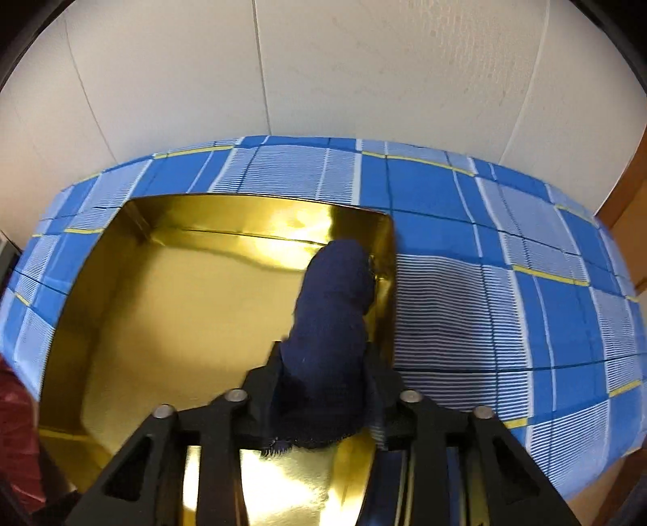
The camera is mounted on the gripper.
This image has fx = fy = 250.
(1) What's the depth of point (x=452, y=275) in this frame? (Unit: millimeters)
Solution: 215 millimeters.
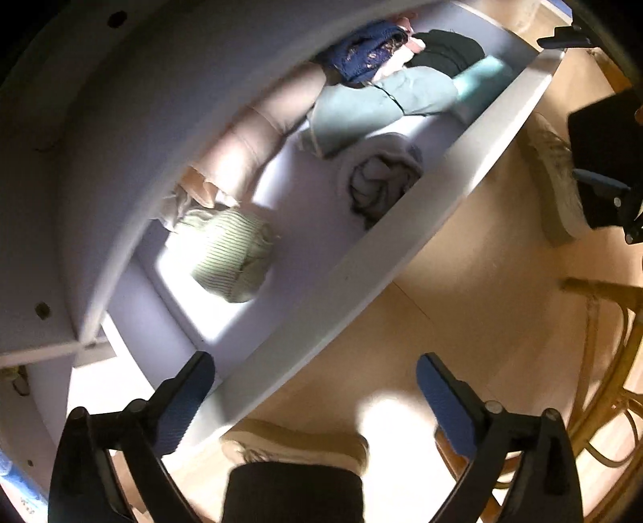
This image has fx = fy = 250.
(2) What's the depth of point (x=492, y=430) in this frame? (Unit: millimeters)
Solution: 48 millimeters.
